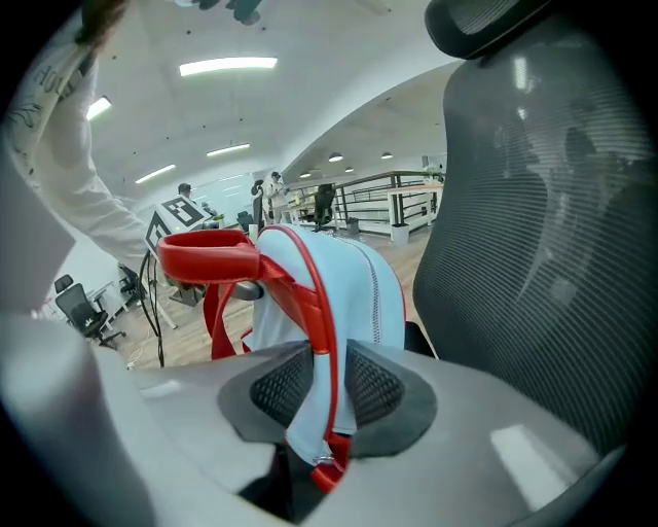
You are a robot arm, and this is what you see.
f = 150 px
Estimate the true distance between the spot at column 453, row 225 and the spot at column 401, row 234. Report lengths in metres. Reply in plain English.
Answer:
approx 1.99 metres
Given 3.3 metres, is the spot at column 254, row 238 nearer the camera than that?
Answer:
Yes
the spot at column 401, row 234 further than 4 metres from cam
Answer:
No
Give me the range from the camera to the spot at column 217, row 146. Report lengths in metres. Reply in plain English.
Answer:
Somewhere near 3.60 metres.
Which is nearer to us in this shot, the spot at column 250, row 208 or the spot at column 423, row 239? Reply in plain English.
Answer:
The spot at column 423, row 239.
